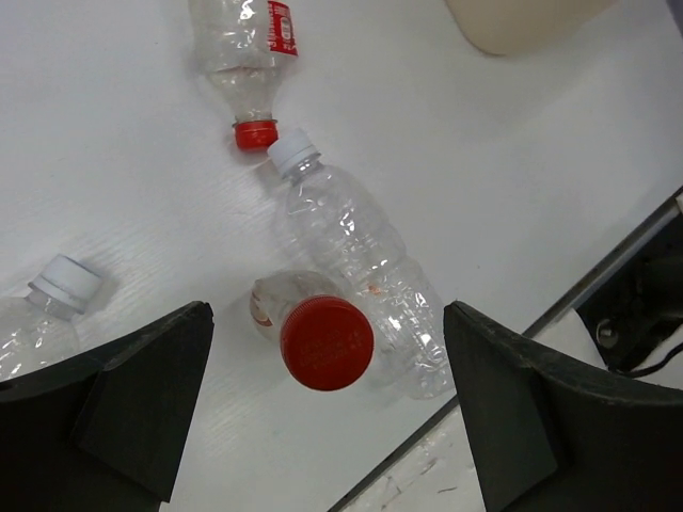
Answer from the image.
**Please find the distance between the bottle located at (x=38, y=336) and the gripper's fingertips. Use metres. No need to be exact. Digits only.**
0.18

